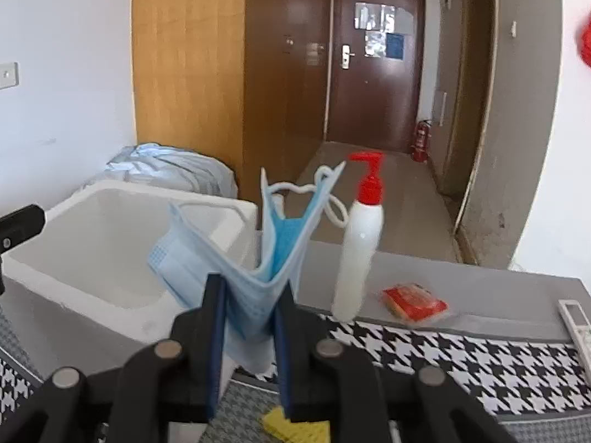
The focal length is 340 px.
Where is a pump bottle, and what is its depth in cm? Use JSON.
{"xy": [360, 247], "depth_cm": 32.8}
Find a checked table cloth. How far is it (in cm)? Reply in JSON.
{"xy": [440, 352], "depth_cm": 31.1}
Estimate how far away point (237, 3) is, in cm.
120.7
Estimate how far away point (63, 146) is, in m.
1.207
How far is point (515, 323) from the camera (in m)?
0.326
